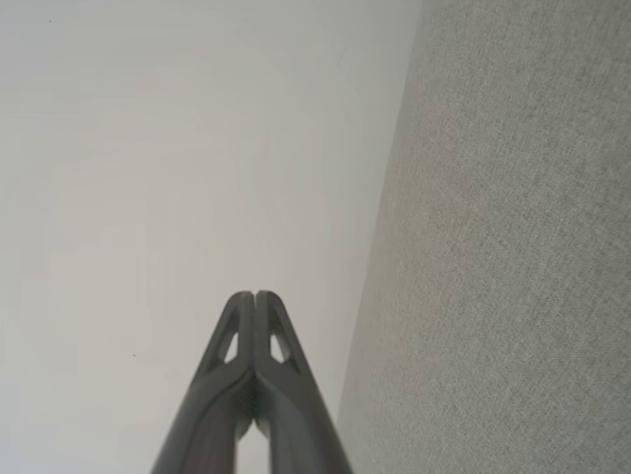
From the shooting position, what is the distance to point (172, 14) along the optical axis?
442mm

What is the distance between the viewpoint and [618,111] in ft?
0.534

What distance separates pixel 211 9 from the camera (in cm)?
44.9

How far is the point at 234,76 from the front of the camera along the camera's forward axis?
470mm

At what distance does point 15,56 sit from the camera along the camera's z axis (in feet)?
1.391

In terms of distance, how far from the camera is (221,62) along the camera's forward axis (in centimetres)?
46.3
